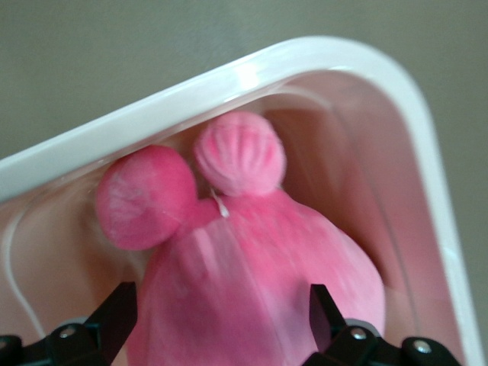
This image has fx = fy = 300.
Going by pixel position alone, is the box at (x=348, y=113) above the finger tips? yes
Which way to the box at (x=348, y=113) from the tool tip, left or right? right
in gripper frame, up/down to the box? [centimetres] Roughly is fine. 10 cm up
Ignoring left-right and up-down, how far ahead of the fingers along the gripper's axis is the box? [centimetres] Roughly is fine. 2 cm
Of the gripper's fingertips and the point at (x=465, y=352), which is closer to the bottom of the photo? the point at (x=465, y=352)
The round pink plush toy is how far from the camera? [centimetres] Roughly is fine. 15 cm
